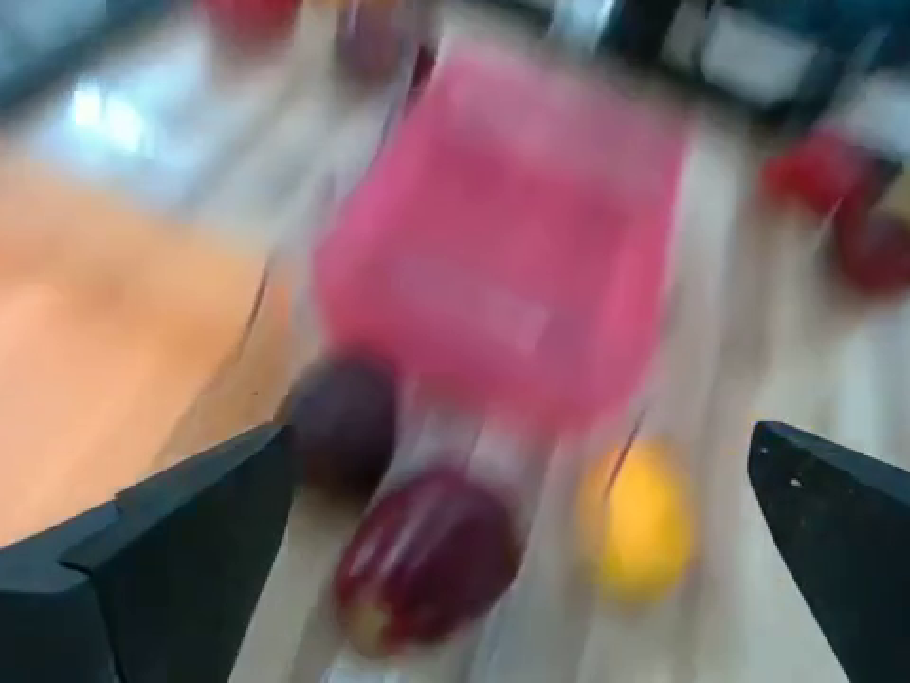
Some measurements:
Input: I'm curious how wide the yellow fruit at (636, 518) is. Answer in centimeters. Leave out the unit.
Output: 5.6
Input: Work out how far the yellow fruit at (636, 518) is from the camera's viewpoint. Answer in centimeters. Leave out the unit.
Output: 29.5
